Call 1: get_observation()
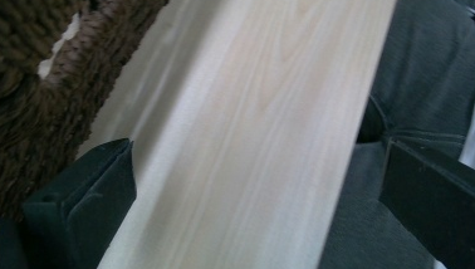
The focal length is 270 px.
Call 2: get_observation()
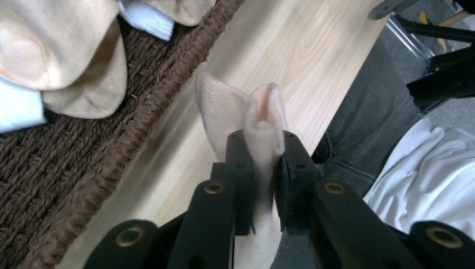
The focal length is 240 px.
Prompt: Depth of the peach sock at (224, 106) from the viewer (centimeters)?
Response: approx. 12.2 centimetres

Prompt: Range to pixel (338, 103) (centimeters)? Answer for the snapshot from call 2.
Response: approx. 28.0 centimetres

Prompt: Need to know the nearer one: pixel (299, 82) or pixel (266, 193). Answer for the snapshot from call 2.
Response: pixel (266, 193)

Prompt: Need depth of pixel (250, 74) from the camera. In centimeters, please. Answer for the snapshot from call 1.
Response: approx. 18.5 centimetres

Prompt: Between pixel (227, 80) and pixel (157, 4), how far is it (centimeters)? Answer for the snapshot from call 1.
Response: approx. 6.4 centimetres

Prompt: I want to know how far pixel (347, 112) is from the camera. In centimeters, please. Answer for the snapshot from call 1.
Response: approx. 19.8 centimetres

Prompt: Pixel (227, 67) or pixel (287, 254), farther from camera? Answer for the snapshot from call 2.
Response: pixel (287, 254)

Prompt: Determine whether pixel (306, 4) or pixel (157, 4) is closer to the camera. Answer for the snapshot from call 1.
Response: pixel (157, 4)

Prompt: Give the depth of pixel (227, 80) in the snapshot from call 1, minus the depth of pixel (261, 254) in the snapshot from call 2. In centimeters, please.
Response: 7.5 centimetres

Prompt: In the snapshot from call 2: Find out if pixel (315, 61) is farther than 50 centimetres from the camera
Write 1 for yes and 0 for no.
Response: 0

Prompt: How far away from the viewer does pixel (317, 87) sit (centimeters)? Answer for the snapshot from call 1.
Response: approx. 19.6 centimetres

